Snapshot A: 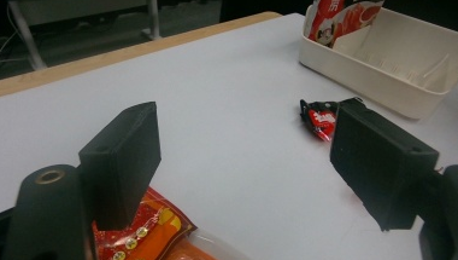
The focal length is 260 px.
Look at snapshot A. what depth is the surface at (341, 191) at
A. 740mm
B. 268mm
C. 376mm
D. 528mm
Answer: B
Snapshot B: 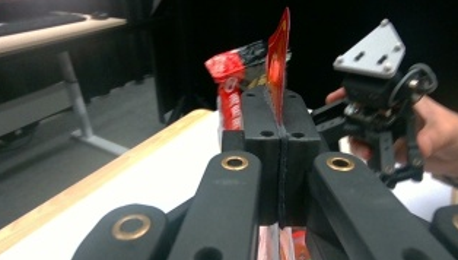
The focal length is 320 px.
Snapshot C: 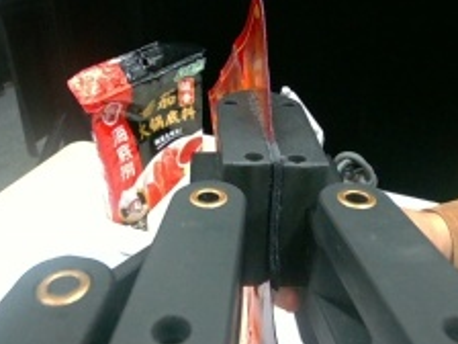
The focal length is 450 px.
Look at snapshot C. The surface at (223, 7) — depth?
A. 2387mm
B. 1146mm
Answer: B
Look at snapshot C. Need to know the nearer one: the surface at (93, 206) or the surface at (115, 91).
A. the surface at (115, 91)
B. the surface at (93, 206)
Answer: A
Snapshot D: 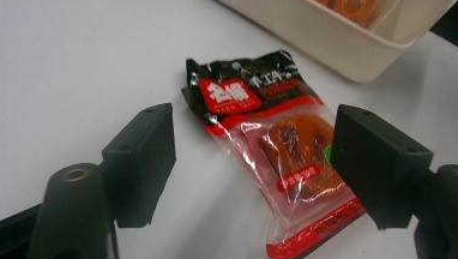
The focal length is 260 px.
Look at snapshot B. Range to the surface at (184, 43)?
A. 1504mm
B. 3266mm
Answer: A
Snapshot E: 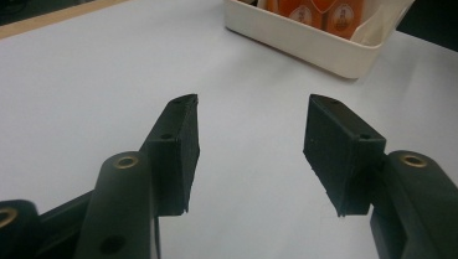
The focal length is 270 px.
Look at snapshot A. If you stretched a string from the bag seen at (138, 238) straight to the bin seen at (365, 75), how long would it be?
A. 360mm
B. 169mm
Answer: A
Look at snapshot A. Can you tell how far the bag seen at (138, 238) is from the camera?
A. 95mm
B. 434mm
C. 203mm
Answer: C
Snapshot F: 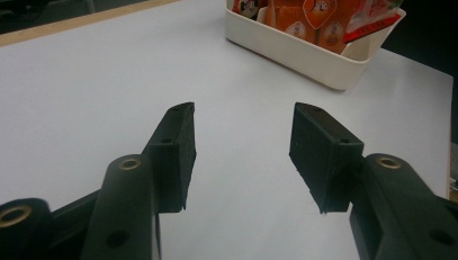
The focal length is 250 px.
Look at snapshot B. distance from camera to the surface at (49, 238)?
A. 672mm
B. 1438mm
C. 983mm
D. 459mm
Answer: D
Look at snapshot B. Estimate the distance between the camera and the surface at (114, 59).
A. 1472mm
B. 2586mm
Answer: B
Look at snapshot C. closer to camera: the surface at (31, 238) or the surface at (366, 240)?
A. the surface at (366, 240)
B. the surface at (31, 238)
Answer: A
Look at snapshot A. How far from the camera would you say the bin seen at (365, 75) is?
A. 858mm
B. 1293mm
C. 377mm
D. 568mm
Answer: C
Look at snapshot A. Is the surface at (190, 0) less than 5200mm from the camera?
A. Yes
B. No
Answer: A
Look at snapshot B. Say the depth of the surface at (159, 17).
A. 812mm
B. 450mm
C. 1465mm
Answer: C
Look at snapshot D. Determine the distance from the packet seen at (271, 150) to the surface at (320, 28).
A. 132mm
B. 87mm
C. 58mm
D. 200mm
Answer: A
